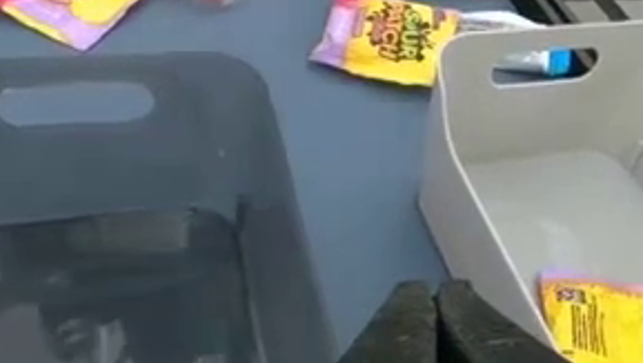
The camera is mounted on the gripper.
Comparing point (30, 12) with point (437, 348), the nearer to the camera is point (437, 348).
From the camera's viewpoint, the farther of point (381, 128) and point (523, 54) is point (381, 128).
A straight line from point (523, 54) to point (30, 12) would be 26.5 centimetres long.
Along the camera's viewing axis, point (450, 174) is 29.2 centimetres out.
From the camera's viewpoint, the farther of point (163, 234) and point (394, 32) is point (394, 32).
